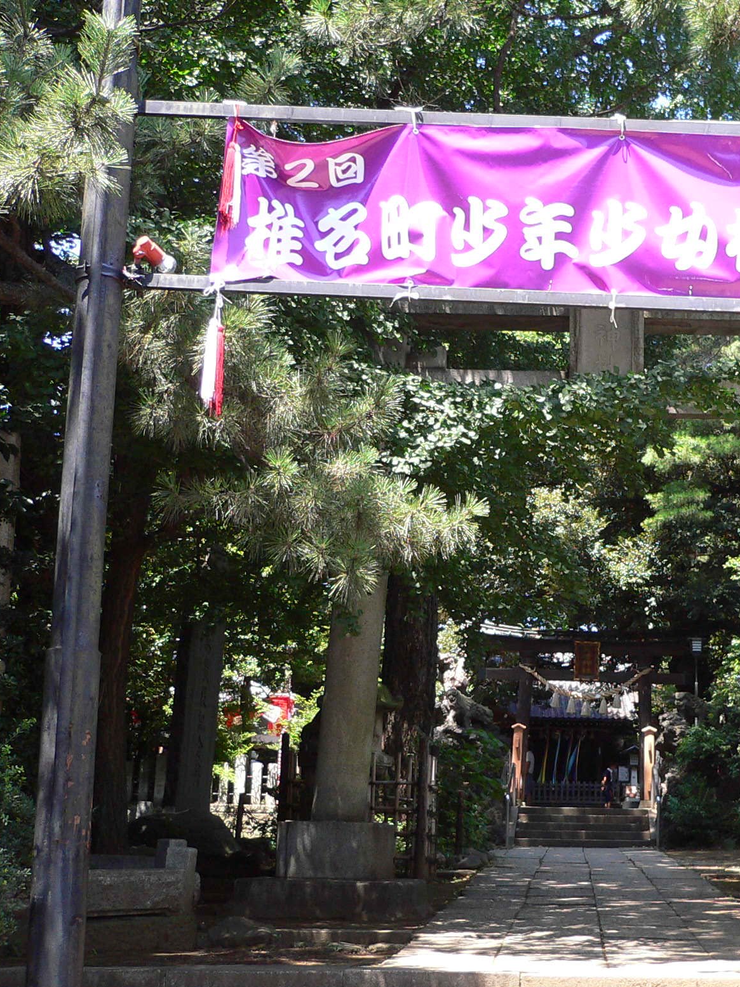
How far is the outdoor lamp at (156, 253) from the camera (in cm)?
605.5
